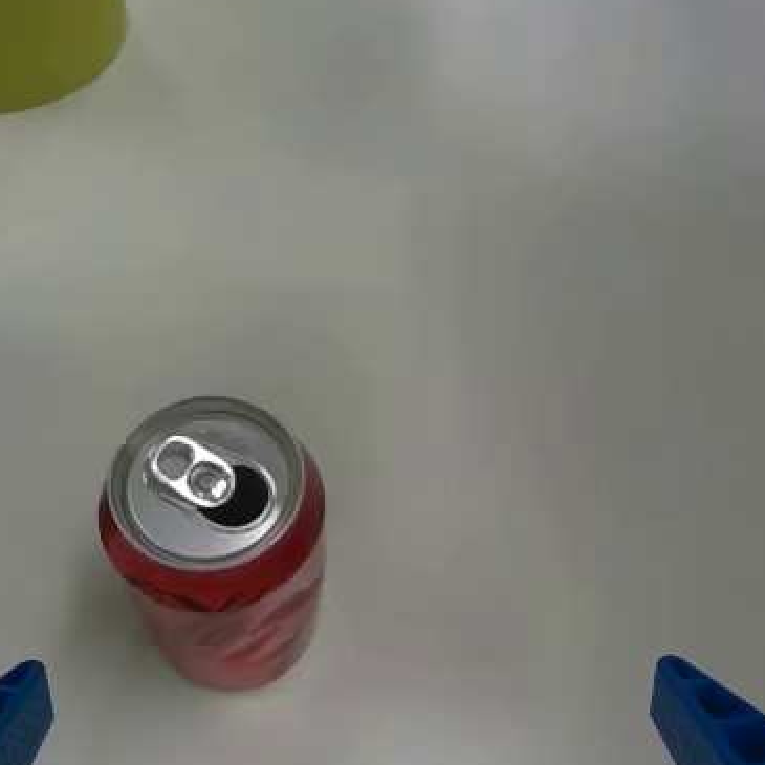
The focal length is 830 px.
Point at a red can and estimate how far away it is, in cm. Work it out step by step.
Pixel: (223, 535)
Opposite edges: (103, 543), (323, 543)
Apparent span = 323 - 103 = 220 px
True span: about 6.3 cm
Distance from the camera = focal length * true span / apparent span = 830 * 6.3 / 220 = 23.8 cm
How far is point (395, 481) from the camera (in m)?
0.376
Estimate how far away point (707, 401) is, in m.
0.410
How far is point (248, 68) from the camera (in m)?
0.512
